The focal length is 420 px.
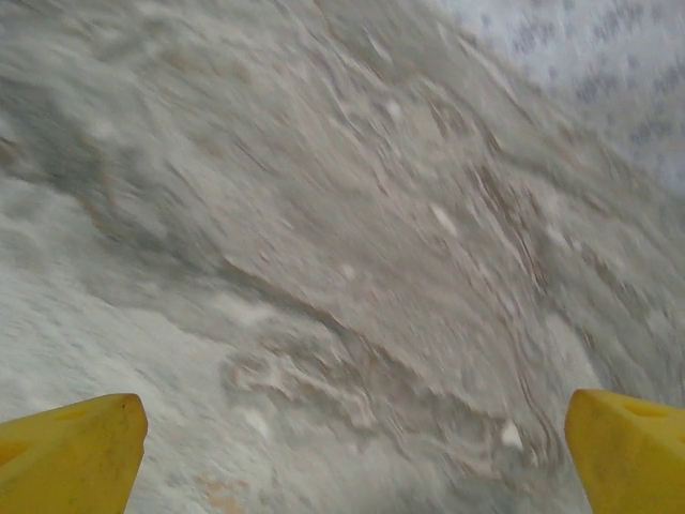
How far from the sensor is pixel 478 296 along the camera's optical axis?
355 mm

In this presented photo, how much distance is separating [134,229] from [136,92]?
94mm

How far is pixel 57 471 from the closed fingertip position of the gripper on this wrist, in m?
0.05

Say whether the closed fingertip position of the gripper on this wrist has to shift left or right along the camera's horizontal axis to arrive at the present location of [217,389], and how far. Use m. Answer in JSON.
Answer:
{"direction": "left", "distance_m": 0.069}

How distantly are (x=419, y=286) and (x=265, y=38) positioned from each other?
0.23 m

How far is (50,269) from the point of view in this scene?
211 mm

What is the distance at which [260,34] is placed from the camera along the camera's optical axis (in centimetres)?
33.3

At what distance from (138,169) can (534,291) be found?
347 millimetres

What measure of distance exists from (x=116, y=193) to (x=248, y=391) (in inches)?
5.37

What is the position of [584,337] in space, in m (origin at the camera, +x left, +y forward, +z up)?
(-0.240, 0.408, -0.079)

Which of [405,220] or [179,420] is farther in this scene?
[405,220]

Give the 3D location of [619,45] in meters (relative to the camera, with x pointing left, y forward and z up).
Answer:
(-0.338, 0.504, 0.256)

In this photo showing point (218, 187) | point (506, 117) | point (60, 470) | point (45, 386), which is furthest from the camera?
point (506, 117)

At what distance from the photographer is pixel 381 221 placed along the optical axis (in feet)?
1.08

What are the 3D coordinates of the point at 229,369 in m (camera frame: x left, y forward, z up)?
(0.063, 0.237, -0.064)

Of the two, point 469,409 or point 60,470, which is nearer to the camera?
point 60,470

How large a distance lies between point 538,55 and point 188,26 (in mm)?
444

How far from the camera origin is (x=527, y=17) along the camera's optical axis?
19.78 inches

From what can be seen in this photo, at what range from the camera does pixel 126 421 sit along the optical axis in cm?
8.8

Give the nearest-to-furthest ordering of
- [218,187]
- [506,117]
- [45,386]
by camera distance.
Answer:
[45,386]
[218,187]
[506,117]

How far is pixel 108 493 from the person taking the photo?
0.08 metres

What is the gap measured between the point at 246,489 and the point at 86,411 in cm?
16.7

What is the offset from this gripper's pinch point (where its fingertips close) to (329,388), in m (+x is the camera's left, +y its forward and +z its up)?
(0.009, 0.170, -0.047)

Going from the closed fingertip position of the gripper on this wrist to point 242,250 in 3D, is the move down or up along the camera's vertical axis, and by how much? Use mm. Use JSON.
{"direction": "up", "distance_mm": 39}

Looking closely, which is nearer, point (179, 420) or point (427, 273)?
point (179, 420)

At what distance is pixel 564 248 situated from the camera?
17.43 inches

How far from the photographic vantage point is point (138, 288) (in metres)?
0.23
